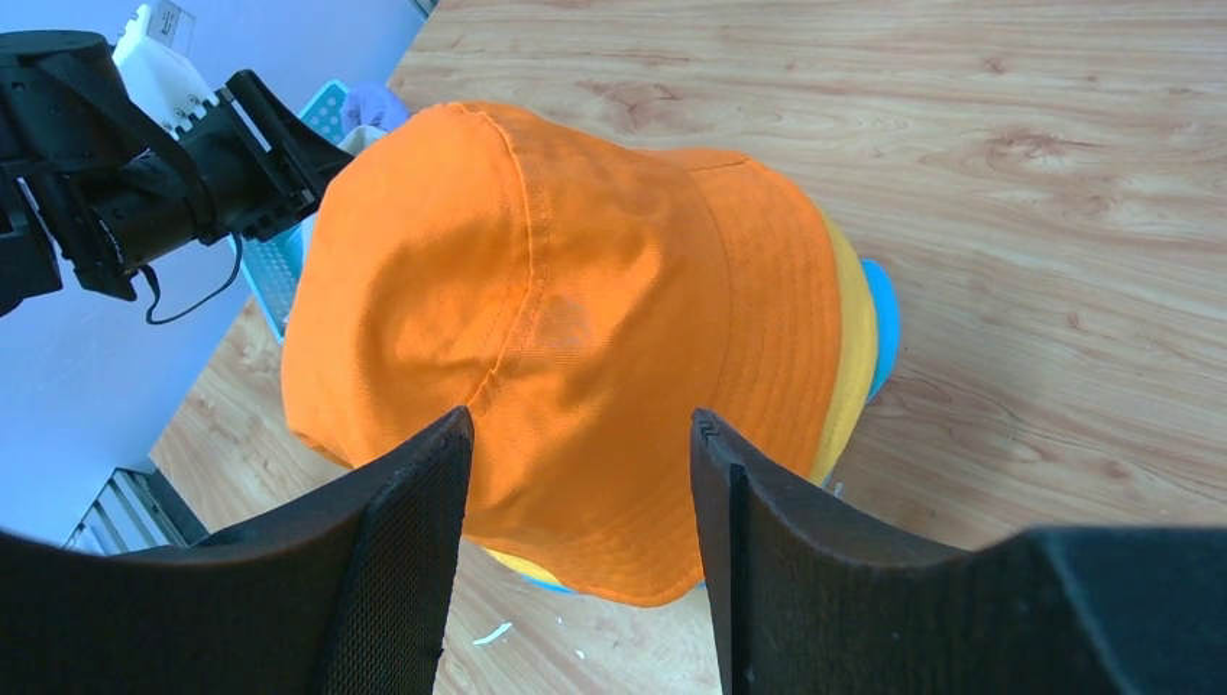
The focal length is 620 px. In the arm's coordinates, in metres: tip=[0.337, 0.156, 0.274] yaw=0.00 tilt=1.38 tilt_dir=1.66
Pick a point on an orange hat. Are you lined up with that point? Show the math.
Orange hat: pixel (565, 281)
Going straight down, the gripper lands at: (797, 571)
Offset right in the image ≈ -0.018 m
Offset up in the image ≈ 0.058 m
Image right, in the arm's axes = (cos(yaw), sin(yaw)) = (cos(0.00), sin(0.00)) = (1.000, 0.000)
Image up, in the arm's axes = (-sin(yaw), cos(yaw)) = (0.000, 1.000)
Move = offset right × image right + offset up × image up = -0.018 × (1.000, 0.000) + 0.058 × (0.000, 1.000) = (-0.018, 0.058) m
Target = tip + move = (0.337, 0.156) + (-0.018, 0.058) = (0.319, 0.214) m
Distance to move = √((-0.018)² + 0.058²) = 0.061 m
Lined up (within 0.02 m)? 0.061 ≥ 0.02, so no
